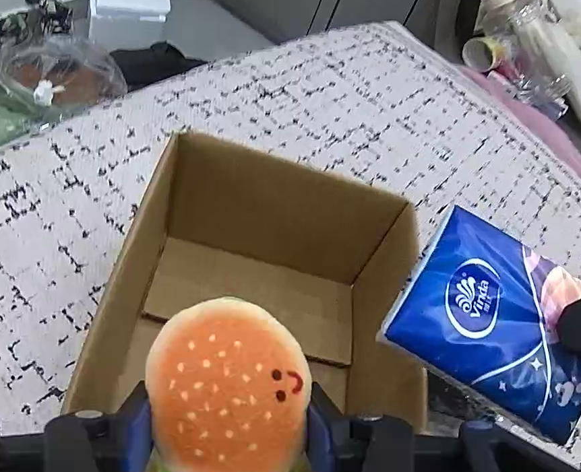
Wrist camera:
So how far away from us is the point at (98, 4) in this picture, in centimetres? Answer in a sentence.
The point at (98, 4) sits 108.3 centimetres from the camera.
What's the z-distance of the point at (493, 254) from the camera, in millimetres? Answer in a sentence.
Measured from the camera, the point at (493, 254) is 150 millimetres away.
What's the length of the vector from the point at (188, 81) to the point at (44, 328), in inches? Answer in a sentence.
The 3D distance between the point at (188, 81) and the point at (44, 328) comes to 10.6 inches.
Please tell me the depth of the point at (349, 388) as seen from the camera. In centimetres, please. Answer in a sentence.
The distance from the camera to the point at (349, 388) is 30.6 centimetres.
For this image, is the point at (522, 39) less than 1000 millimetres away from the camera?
Yes
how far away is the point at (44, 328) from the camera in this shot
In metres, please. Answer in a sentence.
The point at (44, 328) sits 0.274 metres from the camera.
